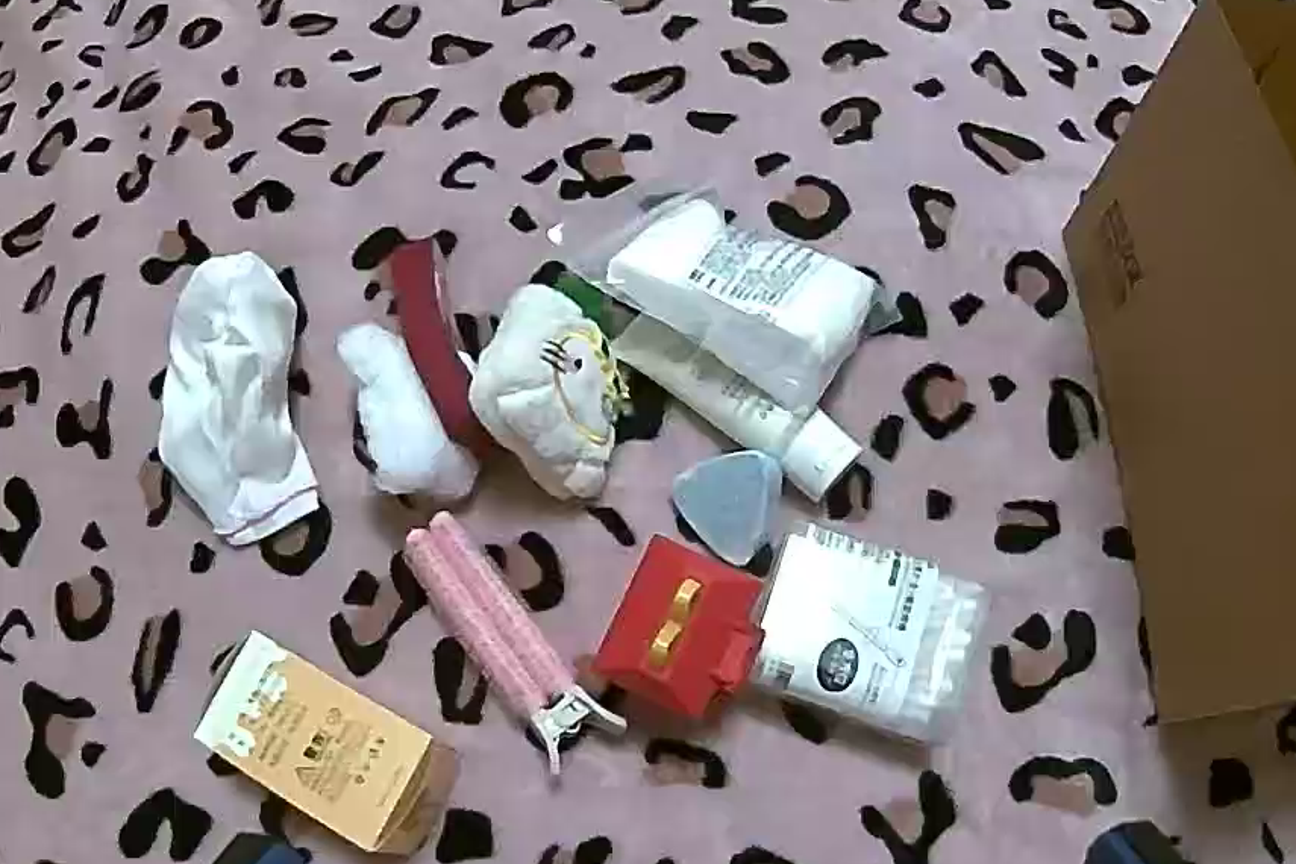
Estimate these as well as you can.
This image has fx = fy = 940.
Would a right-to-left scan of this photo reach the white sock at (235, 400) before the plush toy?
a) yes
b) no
b) no
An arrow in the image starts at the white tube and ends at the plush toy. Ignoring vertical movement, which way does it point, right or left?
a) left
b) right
a) left
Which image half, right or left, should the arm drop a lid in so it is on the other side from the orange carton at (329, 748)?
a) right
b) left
a) right
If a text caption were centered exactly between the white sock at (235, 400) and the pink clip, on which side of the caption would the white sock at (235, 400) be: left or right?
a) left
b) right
a) left
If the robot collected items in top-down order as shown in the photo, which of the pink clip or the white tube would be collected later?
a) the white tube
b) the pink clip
b) the pink clip
